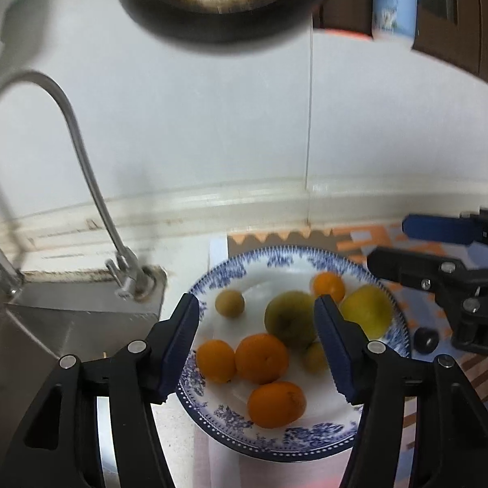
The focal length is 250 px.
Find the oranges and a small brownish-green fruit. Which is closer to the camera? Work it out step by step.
Oranges: pixel (261, 358), depth ~ 16.0 cm
Small brownish-green fruit: pixel (230, 303), depth ~ 21.9 cm
Compare the depths: 16.0 < 21.9
Closer to the camera: oranges
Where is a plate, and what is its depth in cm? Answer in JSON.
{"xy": [218, 423], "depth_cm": 14.2}
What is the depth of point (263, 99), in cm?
24.2
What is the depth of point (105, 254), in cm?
30.6
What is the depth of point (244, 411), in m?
0.154
